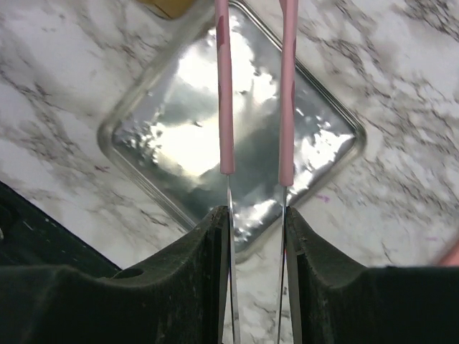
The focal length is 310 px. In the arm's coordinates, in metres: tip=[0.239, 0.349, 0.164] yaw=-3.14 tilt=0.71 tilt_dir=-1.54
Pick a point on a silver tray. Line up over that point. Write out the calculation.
Silver tray: pixel (158, 132)
Where the gripper would land: (267, 168)
Gap right in the image ≈ -0.101 m
Gap up in the image ≈ 0.034 m
Image right, in the arm's axes = (cos(yaw), sin(yaw)) = (cos(-3.14), sin(-3.14)) = (-1.000, -0.002)
Image up, in the arm's axes = (-sin(yaw), cos(yaw)) = (0.002, -1.000)
Move = gap right × image right + gap up × image up = -0.101 × (-1.000, -0.002) + 0.034 × (0.002, -1.000) = (0.101, -0.034) m
Target = tip + move = (0.239, 0.349) + (0.101, -0.034) = (0.340, 0.315) m
Distance to move = √(0.101² + (-0.034)²) = 0.107 m
Lined up already (within 0.02 m)? 0.107 ≥ 0.02, so no
